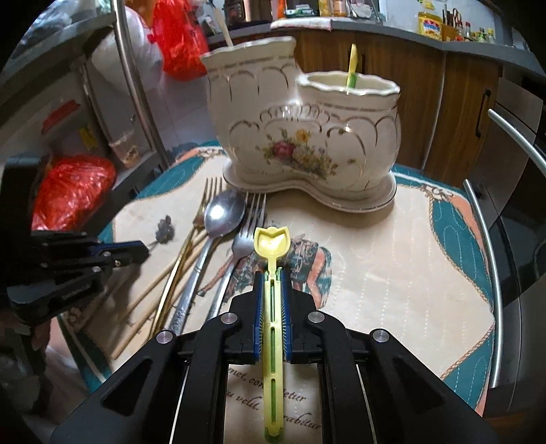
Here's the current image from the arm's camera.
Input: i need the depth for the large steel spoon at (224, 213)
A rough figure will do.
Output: 0.19 m
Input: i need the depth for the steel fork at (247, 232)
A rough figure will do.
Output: 0.19 m
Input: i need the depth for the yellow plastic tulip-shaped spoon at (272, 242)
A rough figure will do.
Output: 0.14 m
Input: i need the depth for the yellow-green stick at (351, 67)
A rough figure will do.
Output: 0.14 m
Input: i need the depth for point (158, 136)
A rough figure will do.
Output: 0.47 m
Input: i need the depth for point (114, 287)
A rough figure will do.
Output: 0.16 m
